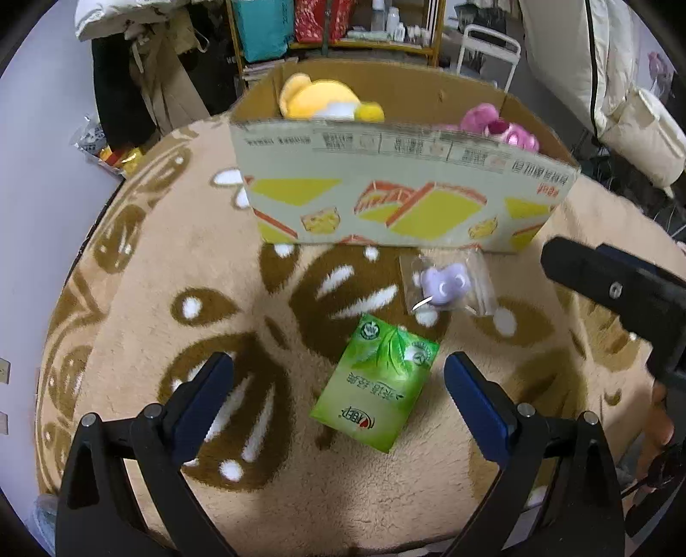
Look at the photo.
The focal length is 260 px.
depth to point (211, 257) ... 20.6 cm.
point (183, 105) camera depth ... 67.2 cm.
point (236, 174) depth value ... 25.7 cm.
